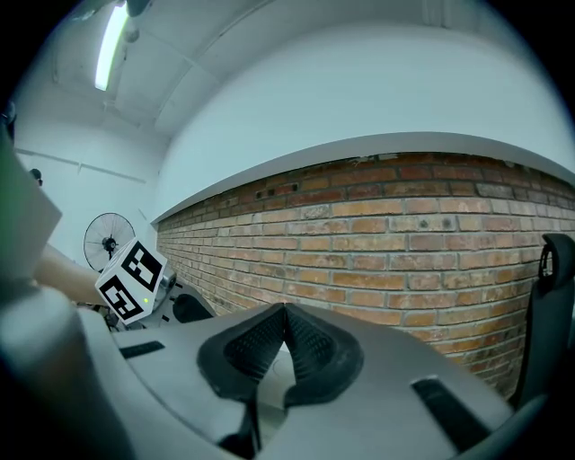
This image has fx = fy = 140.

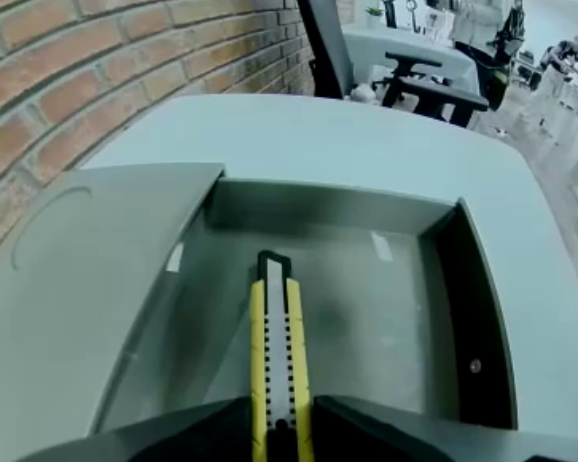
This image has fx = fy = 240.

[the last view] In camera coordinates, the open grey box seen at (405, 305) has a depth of 13 cm.
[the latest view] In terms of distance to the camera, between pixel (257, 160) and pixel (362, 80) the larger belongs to pixel (362, 80).
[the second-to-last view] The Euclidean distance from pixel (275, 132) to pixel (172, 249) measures 151 cm.
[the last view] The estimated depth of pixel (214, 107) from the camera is 35 cm.
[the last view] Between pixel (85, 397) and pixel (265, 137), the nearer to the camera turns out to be pixel (85, 397).
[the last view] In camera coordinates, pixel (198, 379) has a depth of 10 cm.
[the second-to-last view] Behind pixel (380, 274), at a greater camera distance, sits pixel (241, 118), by 20 cm.
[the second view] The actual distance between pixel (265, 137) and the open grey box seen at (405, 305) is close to 22 cm.
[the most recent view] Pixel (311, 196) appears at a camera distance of 15 cm.
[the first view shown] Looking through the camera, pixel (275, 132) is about 42 cm away.
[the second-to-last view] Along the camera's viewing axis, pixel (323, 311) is 9 cm out.
